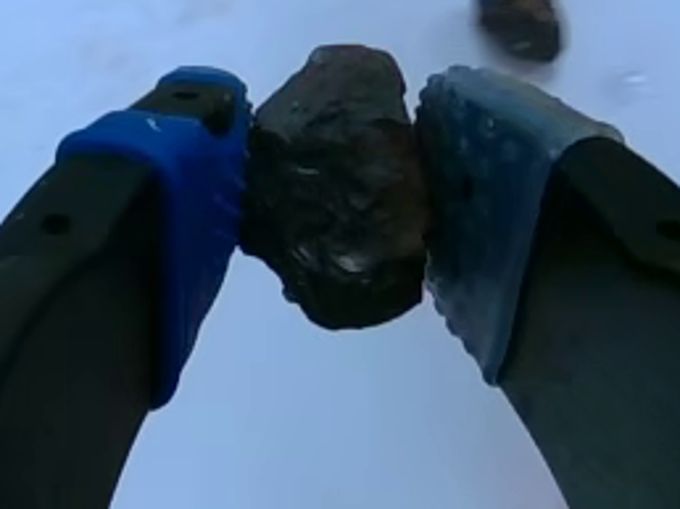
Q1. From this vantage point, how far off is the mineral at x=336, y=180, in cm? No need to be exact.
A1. It's roughly 13 centimetres from the lens.

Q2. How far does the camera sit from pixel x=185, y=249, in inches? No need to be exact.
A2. It's roughly 5 inches from the lens.

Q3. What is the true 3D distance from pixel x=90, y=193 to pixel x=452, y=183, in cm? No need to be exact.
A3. Around 5 centimetres.

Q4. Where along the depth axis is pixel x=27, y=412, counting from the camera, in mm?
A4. Looks like 85 millimetres.

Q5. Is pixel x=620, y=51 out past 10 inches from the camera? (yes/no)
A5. yes

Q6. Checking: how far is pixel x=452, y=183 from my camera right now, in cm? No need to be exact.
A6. Roughly 13 centimetres from the viewpoint.

